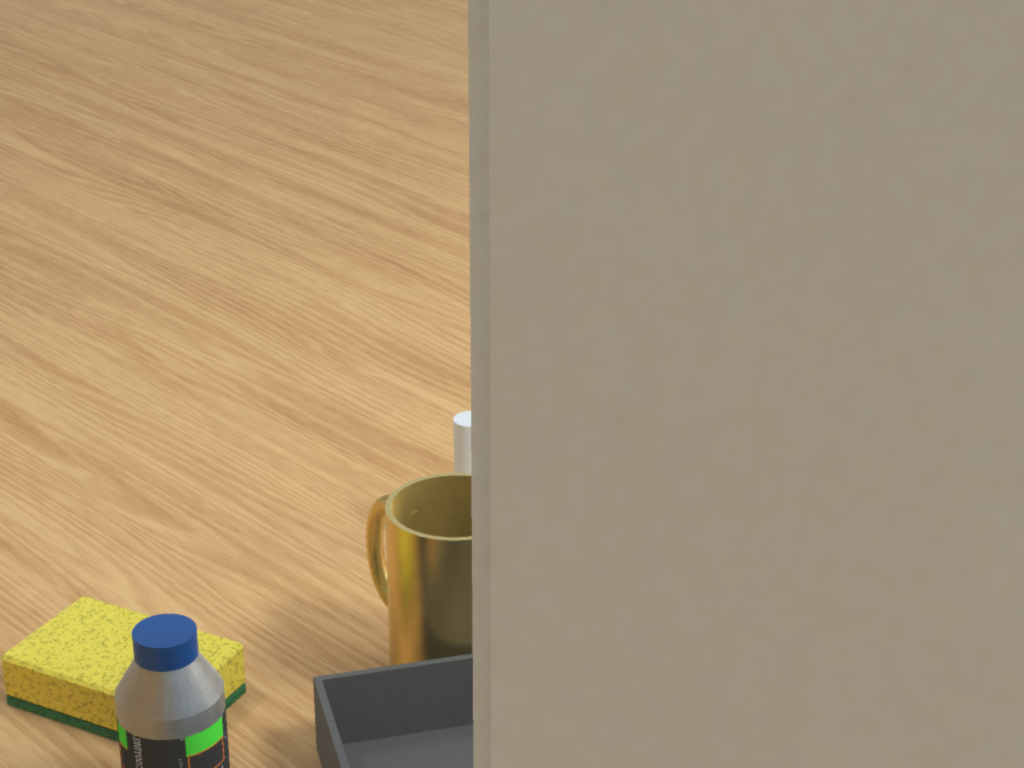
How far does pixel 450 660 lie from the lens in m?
0.99

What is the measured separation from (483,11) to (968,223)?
0.12 metres

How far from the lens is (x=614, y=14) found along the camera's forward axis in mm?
436

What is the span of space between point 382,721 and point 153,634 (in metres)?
0.15

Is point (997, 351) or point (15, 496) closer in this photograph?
point (997, 351)

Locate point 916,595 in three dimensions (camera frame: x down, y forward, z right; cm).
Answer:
(5.2, 47.5, 10.0)

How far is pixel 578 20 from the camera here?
0.44 metres

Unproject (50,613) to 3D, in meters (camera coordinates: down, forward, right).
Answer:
(0.132, 1.113, -0.266)

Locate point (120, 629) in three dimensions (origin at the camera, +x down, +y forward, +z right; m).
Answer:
(0.132, 1.039, -0.211)

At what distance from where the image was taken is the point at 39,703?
3.332 ft

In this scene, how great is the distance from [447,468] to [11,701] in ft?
1.16

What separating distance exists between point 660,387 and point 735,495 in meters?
0.03

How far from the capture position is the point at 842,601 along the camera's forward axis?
482mm

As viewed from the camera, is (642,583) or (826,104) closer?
(826,104)

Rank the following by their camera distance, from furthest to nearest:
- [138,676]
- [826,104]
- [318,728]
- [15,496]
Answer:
[15,496]
[318,728]
[138,676]
[826,104]

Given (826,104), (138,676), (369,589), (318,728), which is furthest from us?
(369,589)

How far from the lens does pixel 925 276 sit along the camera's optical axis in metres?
0.44

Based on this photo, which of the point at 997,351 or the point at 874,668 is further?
the point at 874,668

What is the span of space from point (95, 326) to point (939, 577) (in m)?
1.11

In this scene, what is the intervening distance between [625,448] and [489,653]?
7.8 cm

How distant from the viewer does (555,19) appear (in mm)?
440

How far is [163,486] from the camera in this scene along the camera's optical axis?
4.111 feet

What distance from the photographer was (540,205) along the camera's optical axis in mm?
460
